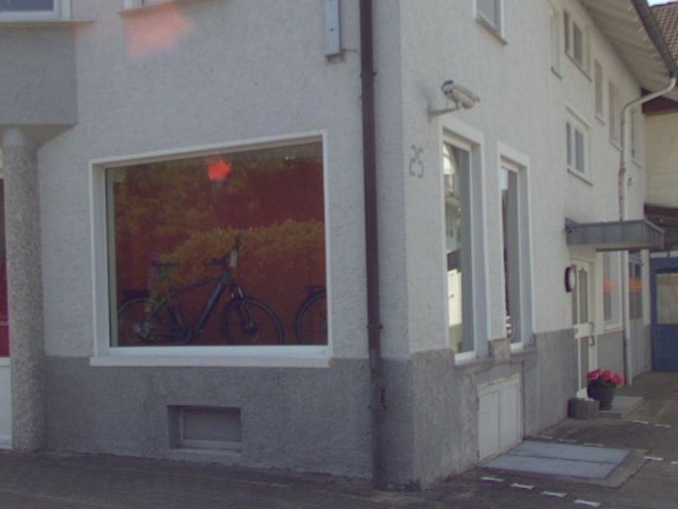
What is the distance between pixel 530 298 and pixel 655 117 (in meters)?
11.3

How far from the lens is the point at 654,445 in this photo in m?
11.1

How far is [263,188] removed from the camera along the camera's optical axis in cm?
998

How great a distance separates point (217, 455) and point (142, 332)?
1689 mm

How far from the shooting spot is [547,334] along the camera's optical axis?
1158 cm

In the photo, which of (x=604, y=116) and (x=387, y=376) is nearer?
(x=387, y=376)

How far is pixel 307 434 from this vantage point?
25.3 ft

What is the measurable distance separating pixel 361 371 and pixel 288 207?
9.47 ft

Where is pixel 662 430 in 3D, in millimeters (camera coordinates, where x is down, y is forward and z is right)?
(2290, 12479, 4303)

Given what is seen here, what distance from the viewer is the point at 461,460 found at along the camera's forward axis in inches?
319

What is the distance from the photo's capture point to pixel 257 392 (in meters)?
7.92

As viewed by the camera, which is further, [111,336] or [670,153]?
[670,153]

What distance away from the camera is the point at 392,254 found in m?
7.49

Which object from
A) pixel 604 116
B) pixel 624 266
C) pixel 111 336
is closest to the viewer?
pixel 111 336

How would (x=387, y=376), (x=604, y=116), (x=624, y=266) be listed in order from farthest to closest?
(x=624, y=266), (x=604, y=116), (x=387, y=376)

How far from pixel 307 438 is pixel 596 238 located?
22.1 ft

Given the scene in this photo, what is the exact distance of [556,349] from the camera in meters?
11.9

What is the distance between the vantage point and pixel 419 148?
7.74 metres

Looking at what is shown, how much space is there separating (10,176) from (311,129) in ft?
10.5

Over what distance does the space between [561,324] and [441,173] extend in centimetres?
486

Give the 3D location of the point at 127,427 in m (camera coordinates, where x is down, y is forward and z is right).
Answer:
(1.58, 8.50, -2.00)

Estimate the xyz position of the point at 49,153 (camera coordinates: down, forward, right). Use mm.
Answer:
(-980, 9093, -2907)

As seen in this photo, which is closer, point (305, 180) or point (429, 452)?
point (429, 452)
